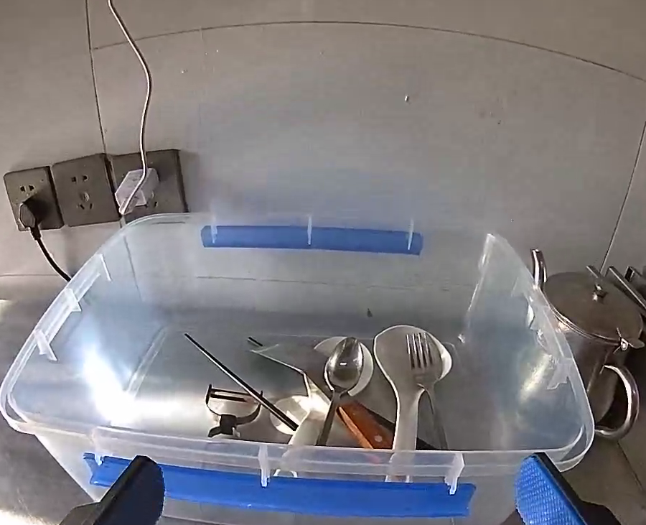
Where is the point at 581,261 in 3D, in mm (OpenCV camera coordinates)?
(296, -9, 448)

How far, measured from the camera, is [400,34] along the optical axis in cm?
36.3

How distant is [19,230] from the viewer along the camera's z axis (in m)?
0.508

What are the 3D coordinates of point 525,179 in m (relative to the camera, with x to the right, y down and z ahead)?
(0.205, -0.090, 0.416)

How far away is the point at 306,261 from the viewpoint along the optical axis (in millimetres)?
491

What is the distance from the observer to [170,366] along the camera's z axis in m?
0.450

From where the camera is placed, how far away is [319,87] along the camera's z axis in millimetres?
397

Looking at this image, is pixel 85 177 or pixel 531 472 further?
pixel 85 177

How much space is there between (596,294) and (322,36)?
13.17 inches

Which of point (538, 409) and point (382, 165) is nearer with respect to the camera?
point (538, 409)

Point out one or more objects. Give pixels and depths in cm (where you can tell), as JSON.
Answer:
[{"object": "clear plastic bin", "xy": [573, 409]}, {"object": "steel pot", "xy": [595, 330], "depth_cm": 30.2}, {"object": "fork", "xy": [419, 363], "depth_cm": 42.1}]

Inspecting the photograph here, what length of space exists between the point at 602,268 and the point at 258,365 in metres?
0.411

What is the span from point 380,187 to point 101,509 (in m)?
0.402

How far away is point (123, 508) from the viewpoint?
77 millimetres

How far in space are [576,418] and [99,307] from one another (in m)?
0.415

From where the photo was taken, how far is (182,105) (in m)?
0.415

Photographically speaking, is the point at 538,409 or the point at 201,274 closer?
the point at 538,409

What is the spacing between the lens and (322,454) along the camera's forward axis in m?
0.213
